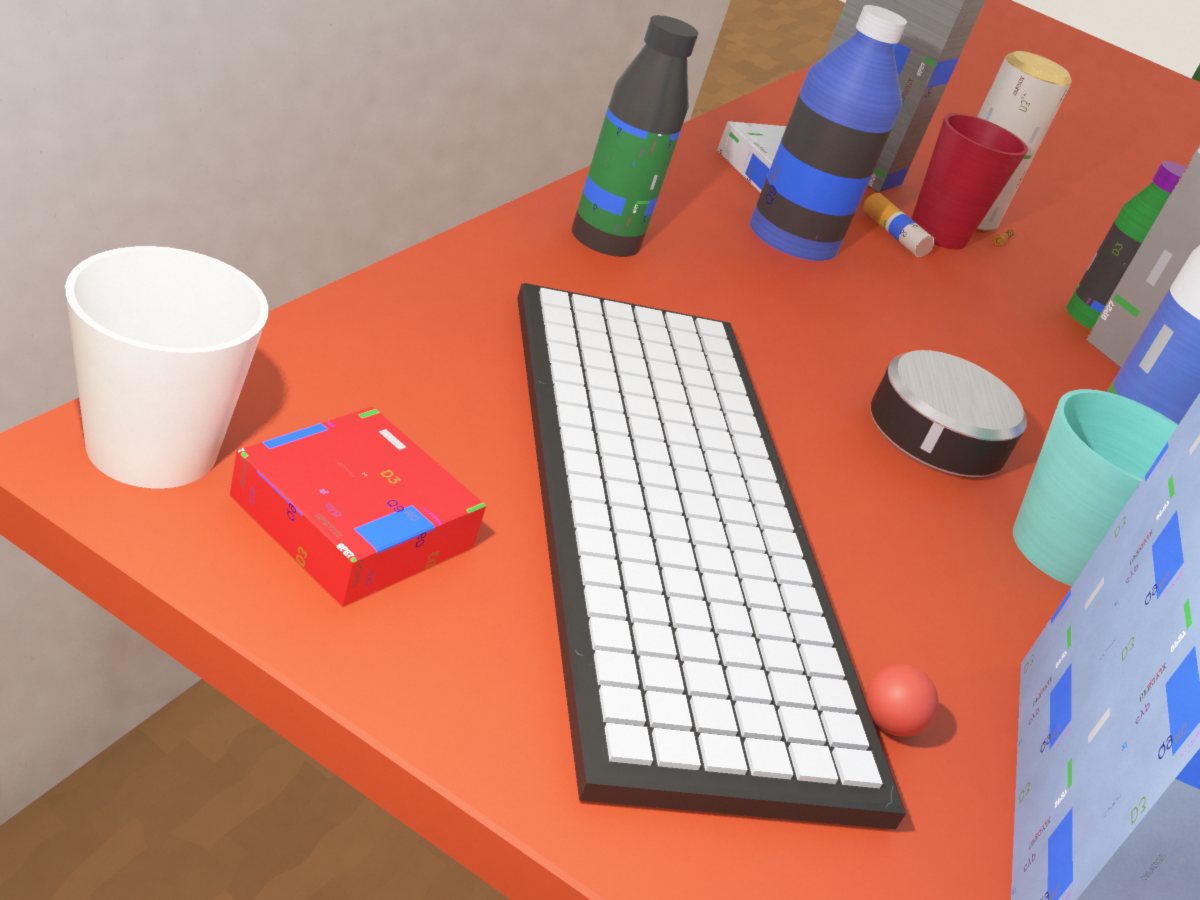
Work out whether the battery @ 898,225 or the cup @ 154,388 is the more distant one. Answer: the battery
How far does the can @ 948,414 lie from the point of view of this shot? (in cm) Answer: 73.6 cm
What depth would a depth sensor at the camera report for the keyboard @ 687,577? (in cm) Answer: 58.6 cm
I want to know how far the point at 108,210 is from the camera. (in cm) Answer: 106.5 cm
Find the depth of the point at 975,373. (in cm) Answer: 78.6 cm
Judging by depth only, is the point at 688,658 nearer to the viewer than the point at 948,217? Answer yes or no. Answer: yes
